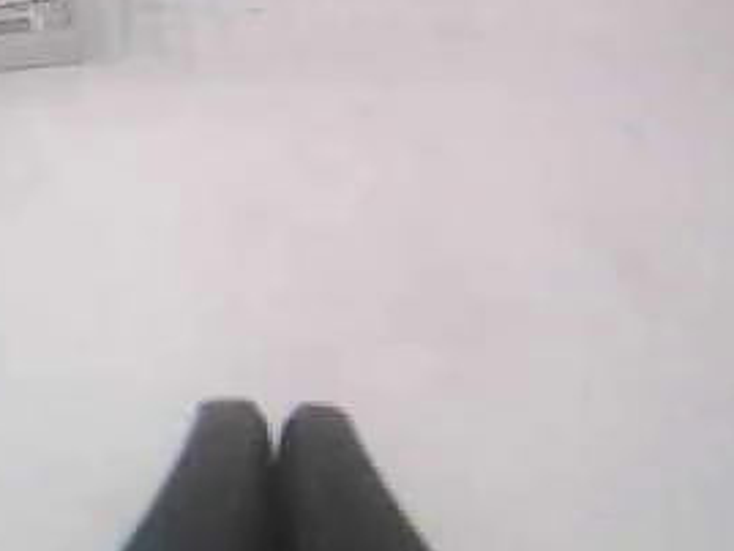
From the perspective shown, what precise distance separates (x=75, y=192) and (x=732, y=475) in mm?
196

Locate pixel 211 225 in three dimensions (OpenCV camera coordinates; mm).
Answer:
(-45, -14, 386)

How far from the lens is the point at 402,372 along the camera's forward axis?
0.350 meters

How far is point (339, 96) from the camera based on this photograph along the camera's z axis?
1.436ft

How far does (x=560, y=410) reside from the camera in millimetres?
344

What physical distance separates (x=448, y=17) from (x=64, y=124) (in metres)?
0.146

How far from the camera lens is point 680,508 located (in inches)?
12.69

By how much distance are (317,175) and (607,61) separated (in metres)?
0.119

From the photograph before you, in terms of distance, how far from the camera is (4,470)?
31.7 cm

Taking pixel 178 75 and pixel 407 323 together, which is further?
pixel 178 75

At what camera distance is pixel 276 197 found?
39.7cm

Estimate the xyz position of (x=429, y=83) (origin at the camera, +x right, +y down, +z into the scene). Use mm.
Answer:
(21, -64, 446)

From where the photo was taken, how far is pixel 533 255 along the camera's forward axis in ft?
1.267

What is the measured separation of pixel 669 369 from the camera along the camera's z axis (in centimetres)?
35.6

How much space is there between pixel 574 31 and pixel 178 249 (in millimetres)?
177

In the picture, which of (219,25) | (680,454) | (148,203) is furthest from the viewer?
(219,25)

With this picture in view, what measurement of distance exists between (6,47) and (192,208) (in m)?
0.106

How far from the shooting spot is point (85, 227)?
0.383 metres

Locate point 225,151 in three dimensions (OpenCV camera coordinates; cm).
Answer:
(-4.4, -3.8, 41.2)

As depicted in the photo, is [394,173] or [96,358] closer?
[96,358]

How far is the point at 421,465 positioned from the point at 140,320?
0.085 meters

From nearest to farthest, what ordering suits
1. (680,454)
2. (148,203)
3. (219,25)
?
(680,454) < (148,203) < (219,25)

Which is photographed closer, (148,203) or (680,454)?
(680,454)
